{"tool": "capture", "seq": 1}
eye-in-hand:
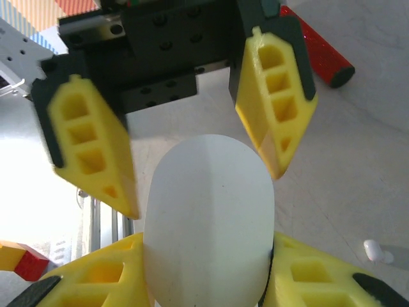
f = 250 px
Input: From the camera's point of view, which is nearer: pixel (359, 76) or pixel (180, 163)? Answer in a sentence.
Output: Pixel (180, 163) sits closer.
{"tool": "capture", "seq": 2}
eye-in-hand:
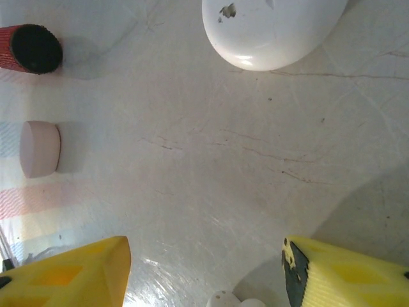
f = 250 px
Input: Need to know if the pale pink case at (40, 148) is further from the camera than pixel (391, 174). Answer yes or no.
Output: yes
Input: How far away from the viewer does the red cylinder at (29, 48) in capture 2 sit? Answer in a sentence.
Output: It's roughly 0.201 meters from the lens.
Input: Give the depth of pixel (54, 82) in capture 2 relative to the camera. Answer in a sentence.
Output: I'd estimate 0.242 meters.
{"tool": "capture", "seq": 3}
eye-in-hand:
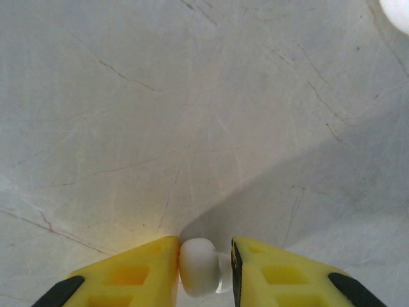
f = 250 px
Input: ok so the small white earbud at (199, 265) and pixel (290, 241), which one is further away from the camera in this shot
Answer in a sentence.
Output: Pixel (290, 241) lies farther out.
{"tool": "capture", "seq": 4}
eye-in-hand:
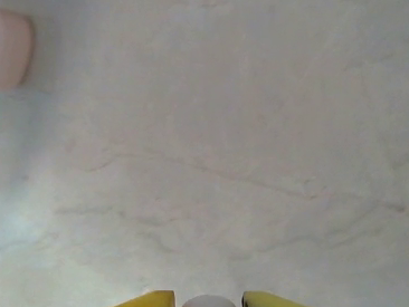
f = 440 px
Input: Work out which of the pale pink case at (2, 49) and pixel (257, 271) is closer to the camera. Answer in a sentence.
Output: The nearer one is pixel (257, 271).
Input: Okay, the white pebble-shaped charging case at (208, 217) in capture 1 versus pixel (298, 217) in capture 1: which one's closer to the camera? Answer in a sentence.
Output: The white pebble-shaped charging case at (208, 217) in capture 1 is nearer the lens.
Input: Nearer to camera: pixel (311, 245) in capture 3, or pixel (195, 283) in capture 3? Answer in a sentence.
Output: It's pixel (195, 283) in capture 3.
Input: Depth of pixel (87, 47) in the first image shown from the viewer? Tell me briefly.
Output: Close to 0.120 meters.
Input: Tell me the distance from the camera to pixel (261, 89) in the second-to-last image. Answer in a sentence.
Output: It's 0.084 meters away.
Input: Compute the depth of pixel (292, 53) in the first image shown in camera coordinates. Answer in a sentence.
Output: That's 0.110 meters.
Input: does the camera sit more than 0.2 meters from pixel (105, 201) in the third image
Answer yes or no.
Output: no
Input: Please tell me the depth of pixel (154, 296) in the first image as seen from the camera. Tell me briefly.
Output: Estimated at 0.065 meters.
